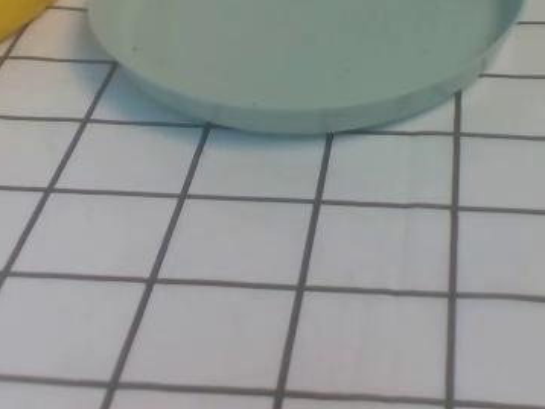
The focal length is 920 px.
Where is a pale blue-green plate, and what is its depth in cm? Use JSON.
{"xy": [314, 6], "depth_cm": 42.5}
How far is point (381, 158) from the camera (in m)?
0.351
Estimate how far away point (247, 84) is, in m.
0.381
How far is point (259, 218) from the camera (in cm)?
32.8
